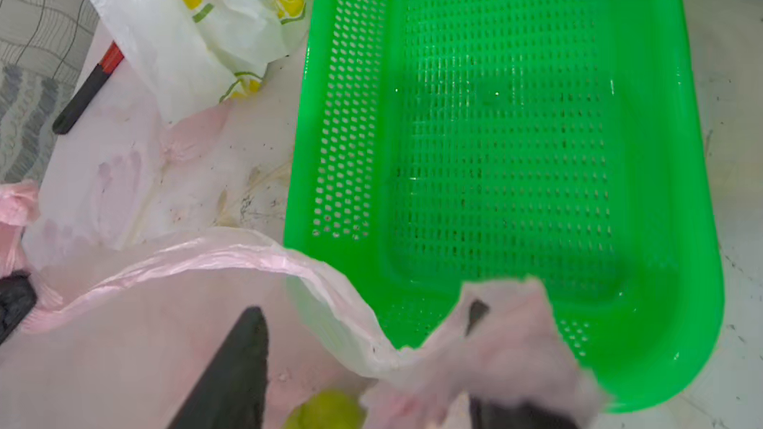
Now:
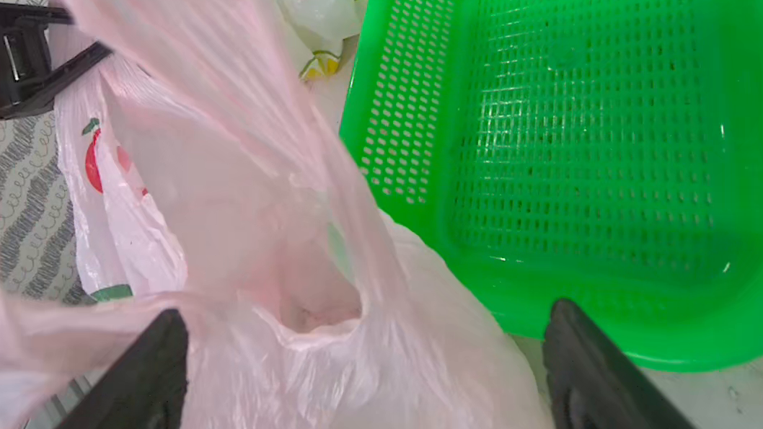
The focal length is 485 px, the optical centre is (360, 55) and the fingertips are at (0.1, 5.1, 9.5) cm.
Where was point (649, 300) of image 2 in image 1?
[568, 322]
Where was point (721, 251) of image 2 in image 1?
[620, 274]
